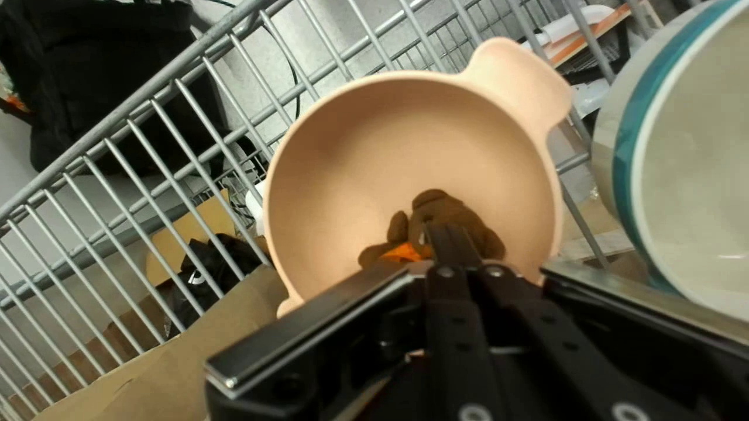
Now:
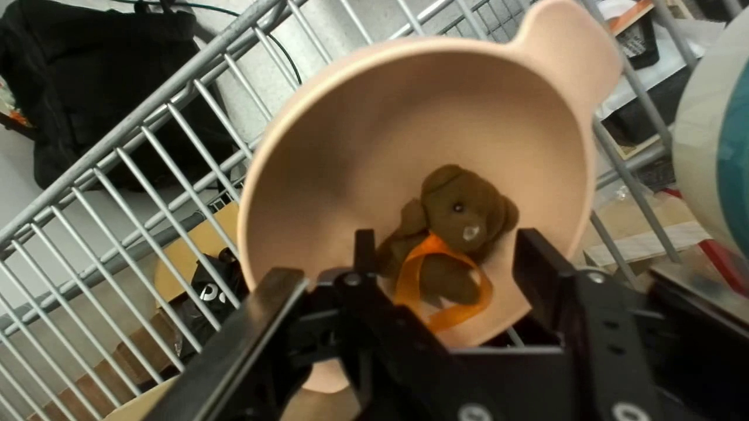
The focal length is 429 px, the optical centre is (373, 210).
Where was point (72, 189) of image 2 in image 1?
[64, 175]
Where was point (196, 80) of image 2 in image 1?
[177, 80]
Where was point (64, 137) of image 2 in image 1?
[60, 123]
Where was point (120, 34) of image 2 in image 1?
[117, 25]
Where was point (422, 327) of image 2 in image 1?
on the gripper
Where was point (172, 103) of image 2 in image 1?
[155, 99]
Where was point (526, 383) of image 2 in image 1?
on the gripper
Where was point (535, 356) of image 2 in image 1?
on the gripper
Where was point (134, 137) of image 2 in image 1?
[120, 129]
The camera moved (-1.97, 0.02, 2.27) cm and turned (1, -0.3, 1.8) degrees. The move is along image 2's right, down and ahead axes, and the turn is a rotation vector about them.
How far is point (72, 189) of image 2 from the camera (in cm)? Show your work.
Same point in image 1: (64, 175)
Lens distortion: small
With the camera's turn undone = (64, 175) rotated by (-1, 0.3, -1.8) degrees = (67, 192)
Shift in x = 67 - 72 = -5 px, too small to triangulate
Depth by eye ~ 24.1 cm
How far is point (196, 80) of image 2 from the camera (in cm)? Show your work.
Same point in image 1: (177, 80)
Lens distortion: small
With the camera's turn undone = (177, 80) rotated by (-1, 0.3, -1.8) degrees = (177, 95)
Shift in x = 177 - 196 = -19 px
Pixels from centre = 177 - 373 = -196 px
Depth = (focal length * move right - pixels from centre * move ahead) / shift = (429 * (-1.97) - (-196) * 2.27) / (-19) = (-845.13 - (-444.92)) / (-19) = -400.21 / (-19) = 21.1 cm
